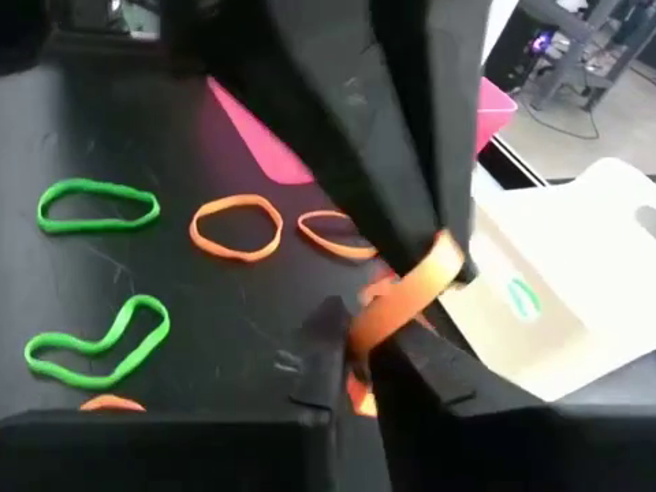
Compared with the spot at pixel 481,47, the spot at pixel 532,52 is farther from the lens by 107 inches.
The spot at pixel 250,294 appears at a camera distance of 11 inches.
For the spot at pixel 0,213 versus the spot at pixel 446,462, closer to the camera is the spot at pixel 446,462.
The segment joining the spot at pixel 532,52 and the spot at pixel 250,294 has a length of 124 inches.
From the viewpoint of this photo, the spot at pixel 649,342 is 9 inches away.
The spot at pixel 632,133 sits 126 inches from the camera.
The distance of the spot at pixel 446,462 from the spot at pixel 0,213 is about 11 inches.
